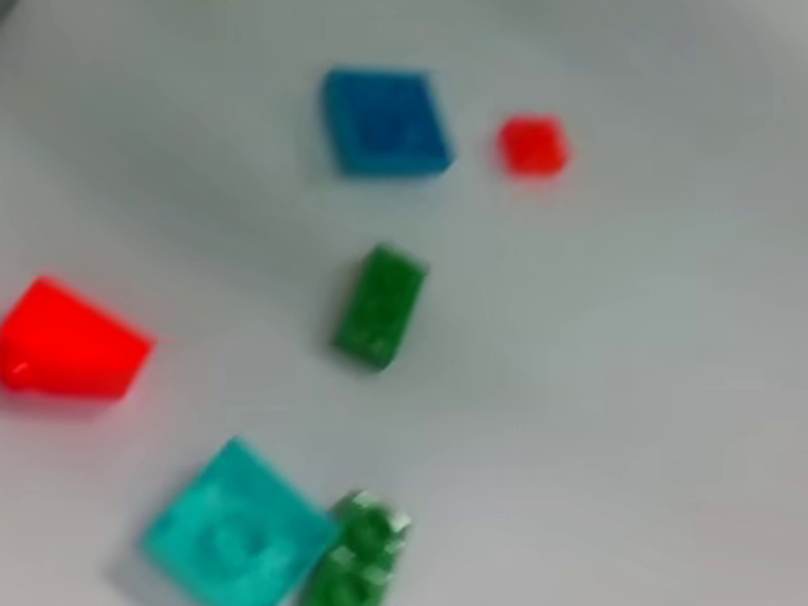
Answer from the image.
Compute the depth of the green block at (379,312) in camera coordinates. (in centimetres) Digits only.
32.8
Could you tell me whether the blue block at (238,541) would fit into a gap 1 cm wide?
no
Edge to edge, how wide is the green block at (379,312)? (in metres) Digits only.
0.015
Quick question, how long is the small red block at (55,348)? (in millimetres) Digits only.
32
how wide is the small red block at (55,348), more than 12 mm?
yes
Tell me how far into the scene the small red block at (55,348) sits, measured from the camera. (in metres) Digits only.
0.288
